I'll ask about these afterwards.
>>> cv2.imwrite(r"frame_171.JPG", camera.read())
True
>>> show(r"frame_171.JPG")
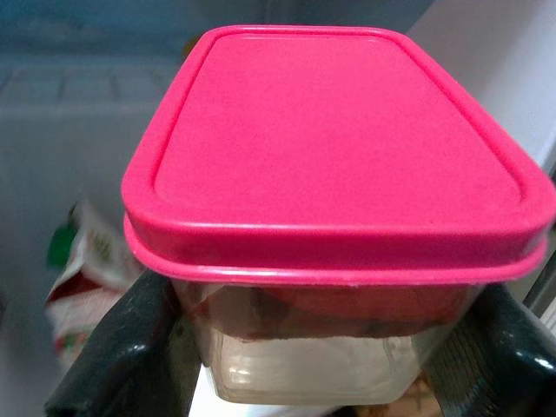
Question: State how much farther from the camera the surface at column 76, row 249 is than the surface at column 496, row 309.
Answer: 17.7 cm.

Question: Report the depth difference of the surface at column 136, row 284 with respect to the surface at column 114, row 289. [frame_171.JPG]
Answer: -16.9 cm.

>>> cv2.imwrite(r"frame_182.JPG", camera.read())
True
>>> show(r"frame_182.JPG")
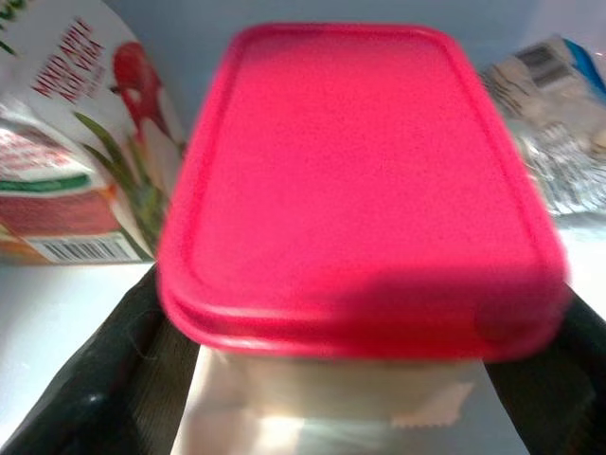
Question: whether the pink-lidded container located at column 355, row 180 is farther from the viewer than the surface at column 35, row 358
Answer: No.

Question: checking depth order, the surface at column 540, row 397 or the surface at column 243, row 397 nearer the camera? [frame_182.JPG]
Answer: The surface at column 540, row 397.

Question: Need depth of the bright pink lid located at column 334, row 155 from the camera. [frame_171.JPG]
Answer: 6.3 cm.

